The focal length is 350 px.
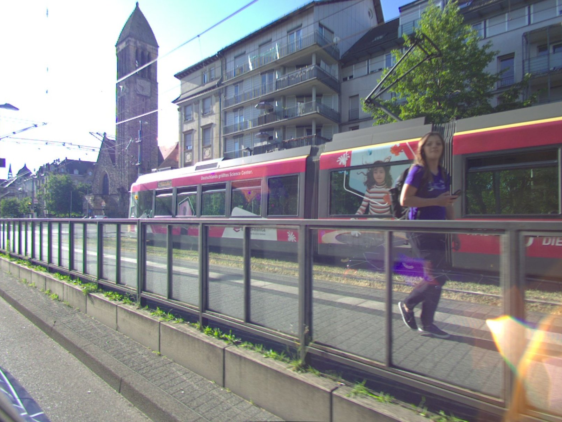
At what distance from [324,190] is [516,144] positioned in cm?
441

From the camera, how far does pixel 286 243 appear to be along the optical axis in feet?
33.3

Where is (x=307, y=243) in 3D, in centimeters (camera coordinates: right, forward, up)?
(73, 966, -87)

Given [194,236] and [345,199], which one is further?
[194,236]

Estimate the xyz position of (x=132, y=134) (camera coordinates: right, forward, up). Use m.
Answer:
(-33.73, 79.98, 16.80)

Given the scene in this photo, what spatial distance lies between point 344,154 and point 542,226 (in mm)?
7647

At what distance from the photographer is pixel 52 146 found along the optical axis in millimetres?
23476

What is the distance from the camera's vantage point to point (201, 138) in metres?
40.5

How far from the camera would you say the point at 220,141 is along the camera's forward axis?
124ft

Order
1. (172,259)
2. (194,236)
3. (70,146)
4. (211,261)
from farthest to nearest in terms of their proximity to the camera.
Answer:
(70,146) > (194,236) > (172,259) > (211,261)

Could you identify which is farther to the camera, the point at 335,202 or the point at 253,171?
the point at 253,171

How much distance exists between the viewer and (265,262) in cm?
1010

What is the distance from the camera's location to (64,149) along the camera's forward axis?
2407cm

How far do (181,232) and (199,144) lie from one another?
28501mm

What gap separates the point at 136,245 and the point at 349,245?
12.3 metres

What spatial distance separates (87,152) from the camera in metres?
25.3

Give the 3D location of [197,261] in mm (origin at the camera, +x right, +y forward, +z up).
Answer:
(-2424, 10226, -1436)

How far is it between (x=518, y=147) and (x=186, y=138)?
4070 cm

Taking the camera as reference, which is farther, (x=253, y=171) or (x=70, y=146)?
(x=70, y=146)

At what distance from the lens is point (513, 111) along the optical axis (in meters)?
6.62

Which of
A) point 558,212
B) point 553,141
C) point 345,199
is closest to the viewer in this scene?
point 558,212

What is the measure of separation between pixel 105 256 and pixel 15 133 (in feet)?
58.7

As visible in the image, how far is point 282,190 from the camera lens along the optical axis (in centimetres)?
1037
